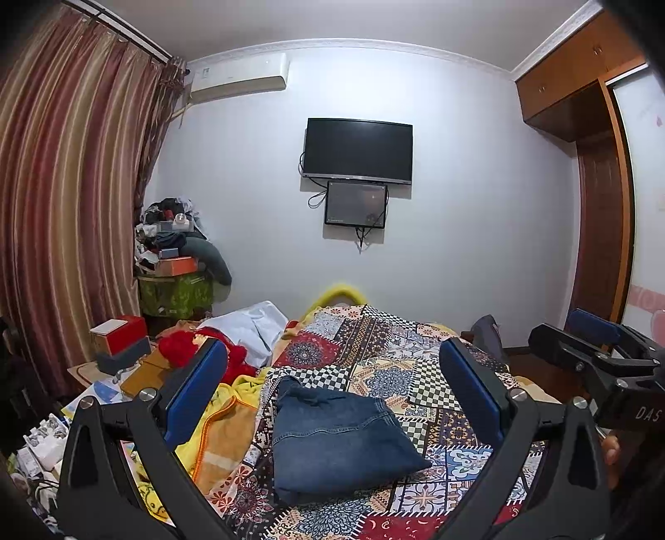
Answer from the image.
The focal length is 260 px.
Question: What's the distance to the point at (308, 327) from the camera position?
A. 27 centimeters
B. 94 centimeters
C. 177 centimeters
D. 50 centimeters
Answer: B. 94 centimeters

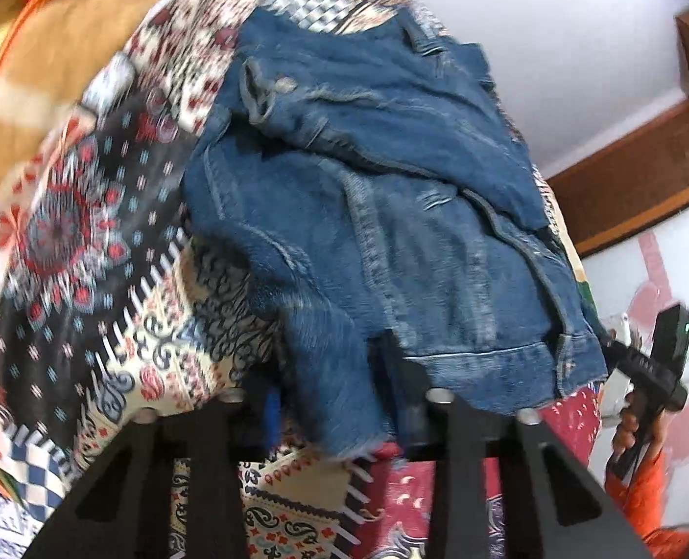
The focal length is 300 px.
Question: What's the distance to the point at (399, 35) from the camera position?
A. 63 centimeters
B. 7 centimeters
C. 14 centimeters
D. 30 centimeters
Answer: D. 30 centimeters

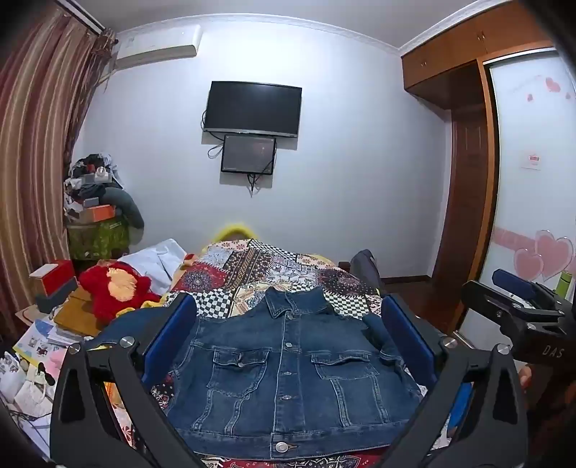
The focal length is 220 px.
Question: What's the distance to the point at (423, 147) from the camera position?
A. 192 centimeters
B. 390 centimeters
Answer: A. 192 centimeters

